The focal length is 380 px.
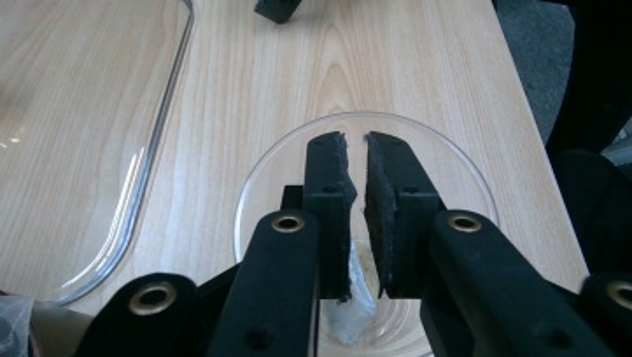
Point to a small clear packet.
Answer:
(349, 308)

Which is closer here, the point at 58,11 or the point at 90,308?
the point at 90,308

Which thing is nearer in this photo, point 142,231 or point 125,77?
point 142,231

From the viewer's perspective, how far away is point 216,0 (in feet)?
0.980

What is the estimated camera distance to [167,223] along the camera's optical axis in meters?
0.210

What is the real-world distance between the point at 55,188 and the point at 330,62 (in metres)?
0.186

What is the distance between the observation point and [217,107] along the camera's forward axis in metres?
0.246

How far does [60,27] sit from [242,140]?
0.619 ft

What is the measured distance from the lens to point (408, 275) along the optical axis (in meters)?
0.089

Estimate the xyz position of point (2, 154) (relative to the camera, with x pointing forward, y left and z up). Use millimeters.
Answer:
(240, 193, 15)

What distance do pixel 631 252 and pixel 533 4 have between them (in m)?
1.209

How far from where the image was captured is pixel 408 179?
0.090 m

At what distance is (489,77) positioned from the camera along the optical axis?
0.796ft

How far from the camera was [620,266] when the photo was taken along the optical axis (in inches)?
9.40

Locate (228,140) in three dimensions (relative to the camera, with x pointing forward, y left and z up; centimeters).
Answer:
(23.3, 5.3, 2.3)

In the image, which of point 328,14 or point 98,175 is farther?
point 328,14

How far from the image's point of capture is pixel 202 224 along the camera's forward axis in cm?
20.7

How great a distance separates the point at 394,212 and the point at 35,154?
0.245 metres
